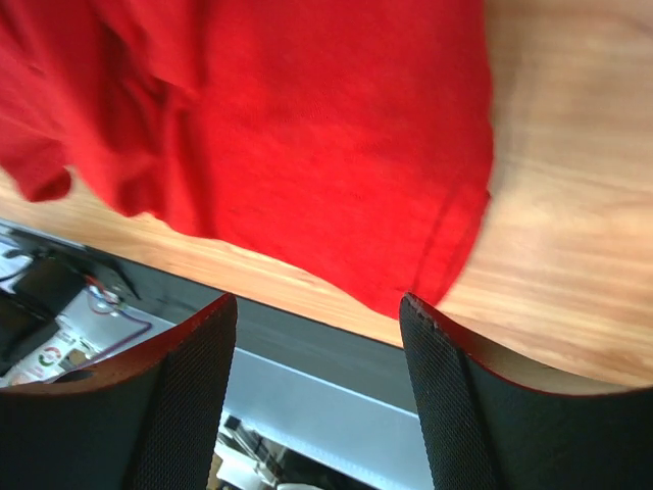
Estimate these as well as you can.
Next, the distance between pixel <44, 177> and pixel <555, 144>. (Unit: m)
0.288 m

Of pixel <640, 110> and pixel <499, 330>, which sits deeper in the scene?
pixel <499, 330>

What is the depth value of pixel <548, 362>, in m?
0.260 m

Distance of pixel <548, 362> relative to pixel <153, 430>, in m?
0.264 m

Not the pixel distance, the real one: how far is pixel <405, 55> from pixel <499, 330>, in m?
0.190 m

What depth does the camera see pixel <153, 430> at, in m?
0.076 m

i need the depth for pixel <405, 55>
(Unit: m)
0.140 m

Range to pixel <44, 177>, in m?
0.251 m

